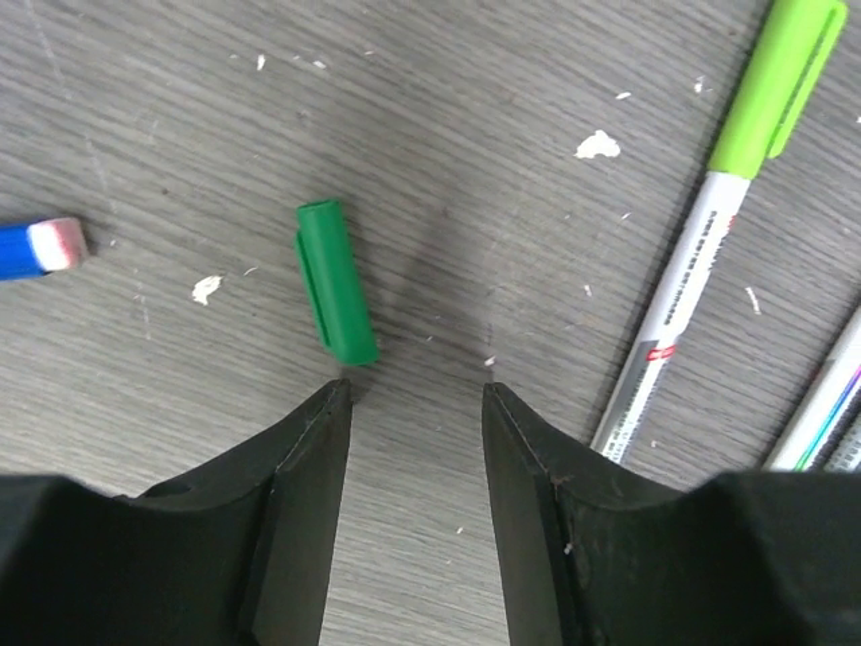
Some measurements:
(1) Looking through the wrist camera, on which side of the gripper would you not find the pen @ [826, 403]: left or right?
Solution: left
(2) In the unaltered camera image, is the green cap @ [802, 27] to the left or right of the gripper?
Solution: right
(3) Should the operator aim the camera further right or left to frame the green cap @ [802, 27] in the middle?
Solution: right
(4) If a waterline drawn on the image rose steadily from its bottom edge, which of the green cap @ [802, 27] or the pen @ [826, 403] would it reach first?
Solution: the pen
